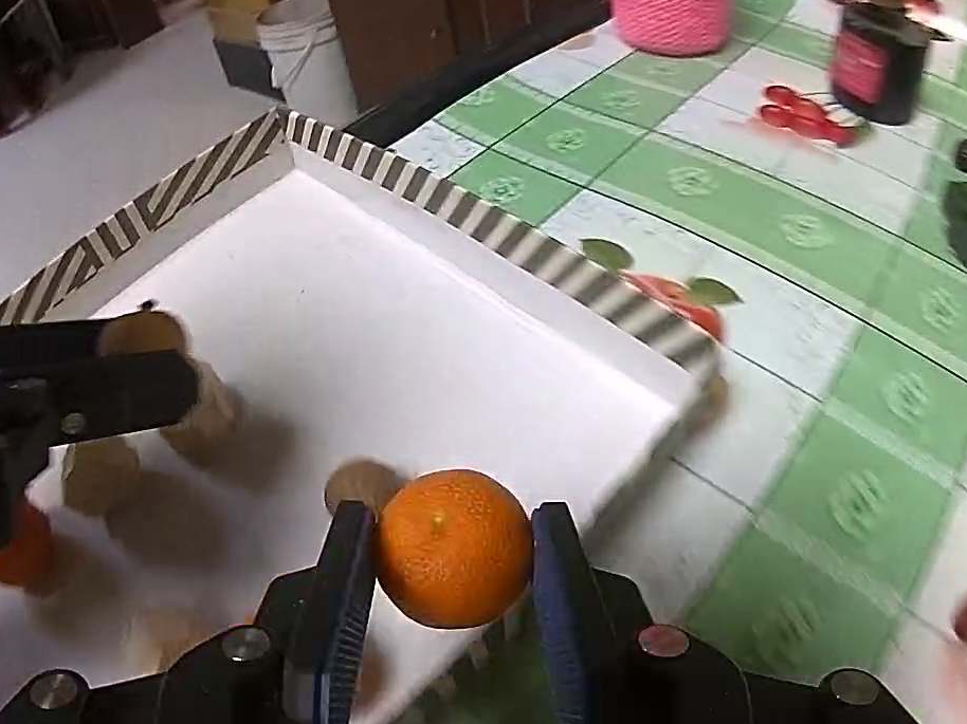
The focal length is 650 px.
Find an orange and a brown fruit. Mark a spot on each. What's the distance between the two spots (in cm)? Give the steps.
Orange: pixel (451, 539), depth ≈ 11.0 cm
Brown fruit: pixel (368, 482), depth ≈ 17.6 cm
Gap in the image plane ≈ 2.3 cm
Depth gap = 17.6 - 11.0 = 6.6 cm
Straight-line distance = √(gap in the image plane² + depth gap²) = √(2.3² + 6.6²) = 7.0 cm
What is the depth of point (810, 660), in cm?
14.3
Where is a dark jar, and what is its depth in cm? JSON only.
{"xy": [880, 48], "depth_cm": 26.0}
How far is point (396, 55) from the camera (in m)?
1.504
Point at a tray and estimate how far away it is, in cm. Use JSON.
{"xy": [375, 310], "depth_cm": 24.1}
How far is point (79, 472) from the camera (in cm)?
18.3
